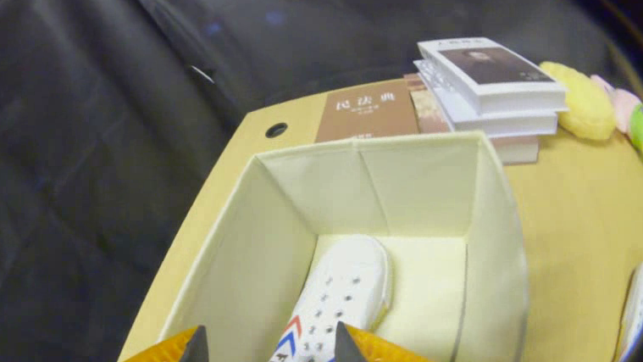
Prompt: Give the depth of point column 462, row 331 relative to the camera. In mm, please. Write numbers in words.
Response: One hundred ninety-nine millimetres.

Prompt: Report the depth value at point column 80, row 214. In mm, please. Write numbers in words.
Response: Four hundred sixty-four millimetres.

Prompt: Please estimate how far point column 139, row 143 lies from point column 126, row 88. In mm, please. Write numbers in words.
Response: One hundred ninety-five millimetres.

